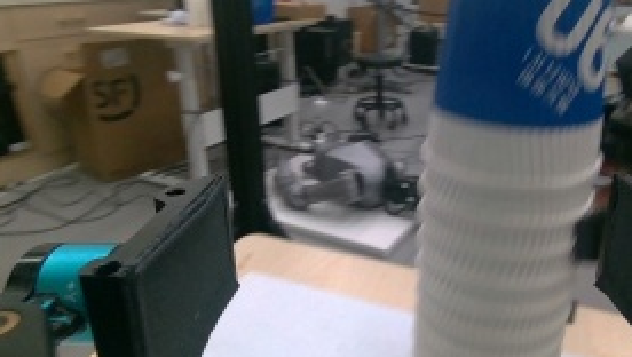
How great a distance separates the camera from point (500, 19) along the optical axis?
17.0 centimetres

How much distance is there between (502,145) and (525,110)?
0.050 ft

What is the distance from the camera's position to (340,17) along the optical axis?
4.843 m

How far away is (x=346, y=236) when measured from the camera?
183.4cm

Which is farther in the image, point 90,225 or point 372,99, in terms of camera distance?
point 372,99

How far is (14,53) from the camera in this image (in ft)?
8.033

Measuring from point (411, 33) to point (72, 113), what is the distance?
10.385ft

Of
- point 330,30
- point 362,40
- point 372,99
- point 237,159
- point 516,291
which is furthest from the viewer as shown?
point 362,40

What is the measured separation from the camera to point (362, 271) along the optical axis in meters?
0.652

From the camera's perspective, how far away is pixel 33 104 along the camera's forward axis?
254.4 centimetres

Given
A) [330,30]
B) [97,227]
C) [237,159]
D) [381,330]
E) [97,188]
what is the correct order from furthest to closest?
[330,30] > [97,188] > [97,227] > [237,159] > [381,330]

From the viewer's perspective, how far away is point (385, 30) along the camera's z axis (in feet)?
15.182

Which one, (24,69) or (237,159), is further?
(24,69)

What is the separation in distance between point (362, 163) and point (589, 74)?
1.848 meters

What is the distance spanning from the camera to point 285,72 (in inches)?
111.18

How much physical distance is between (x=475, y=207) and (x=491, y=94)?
46mm

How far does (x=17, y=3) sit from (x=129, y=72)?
1.794ft

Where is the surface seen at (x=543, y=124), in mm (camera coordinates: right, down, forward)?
(84, -20, 176)

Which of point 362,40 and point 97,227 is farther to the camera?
point 362,40

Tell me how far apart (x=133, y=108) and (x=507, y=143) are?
2.534 m

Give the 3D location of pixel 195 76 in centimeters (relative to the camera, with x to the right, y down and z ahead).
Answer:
(-49.2, -42.3, 216.8)

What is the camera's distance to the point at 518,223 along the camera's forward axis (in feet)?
0.629

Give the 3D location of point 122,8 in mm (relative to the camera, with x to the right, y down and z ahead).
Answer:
(-1029, -917, 2848)
